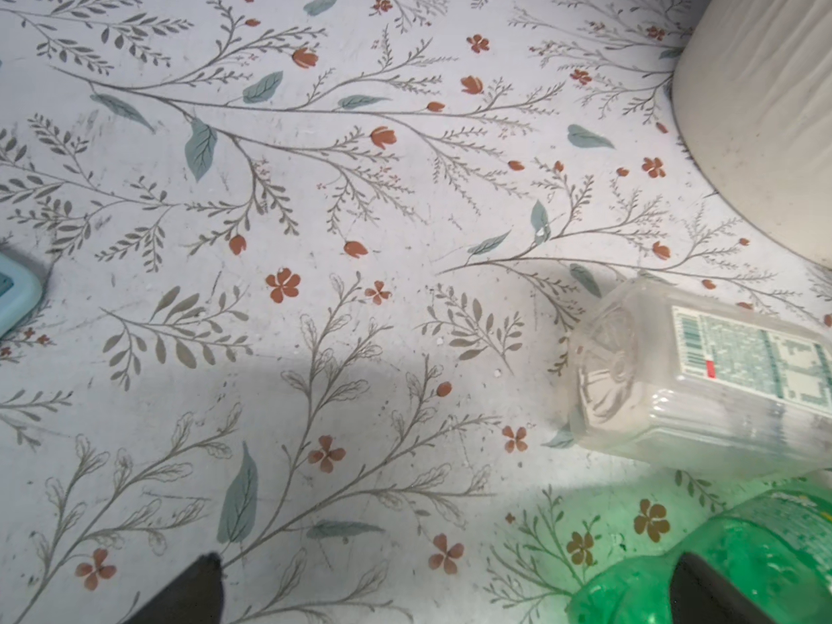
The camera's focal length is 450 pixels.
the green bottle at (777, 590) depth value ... 14.0 cm
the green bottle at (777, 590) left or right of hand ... right
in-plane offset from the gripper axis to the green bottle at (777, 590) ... 10.4 cm to the right and 4.4 cm down
